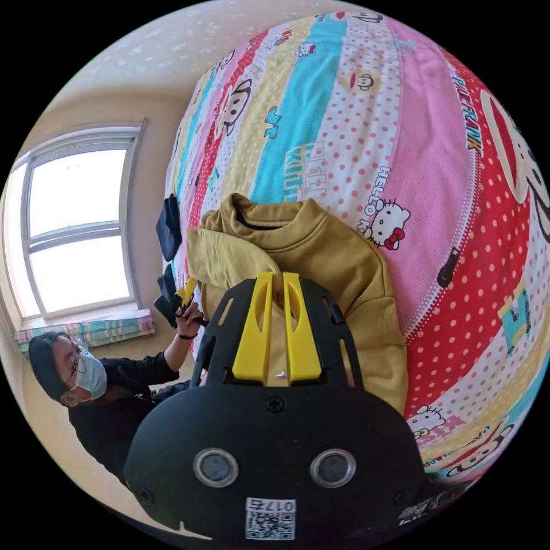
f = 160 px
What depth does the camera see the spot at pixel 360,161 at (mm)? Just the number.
137
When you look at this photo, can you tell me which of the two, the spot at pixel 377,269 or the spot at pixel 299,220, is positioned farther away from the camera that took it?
spot at pixel 299,220
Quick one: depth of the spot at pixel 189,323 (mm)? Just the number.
433
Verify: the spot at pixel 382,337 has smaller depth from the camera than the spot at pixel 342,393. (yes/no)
no
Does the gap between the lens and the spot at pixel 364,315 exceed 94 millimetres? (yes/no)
yes
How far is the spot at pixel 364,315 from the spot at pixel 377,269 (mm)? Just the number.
49
